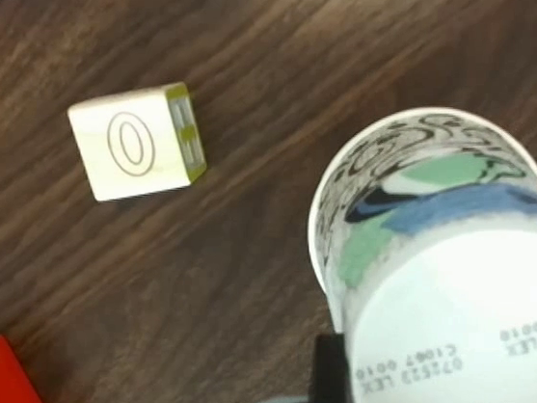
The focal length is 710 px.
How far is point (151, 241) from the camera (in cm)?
25.3
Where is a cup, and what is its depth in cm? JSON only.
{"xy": [480, 310], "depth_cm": 14.7}
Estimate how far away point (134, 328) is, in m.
0.263
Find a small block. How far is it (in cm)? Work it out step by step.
Position in the image: (137, 132)
Endpoints: (81, 154), (197, 131)
Span in pixels = √((197 - 81)² + (154 - 131)²) = 118 px
True span ≈ 3.7 cm
Depth = focal length · true span / span in pixels = 710 · 3.7 / 118 = 22.3 cm
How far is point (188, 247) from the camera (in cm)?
25.4
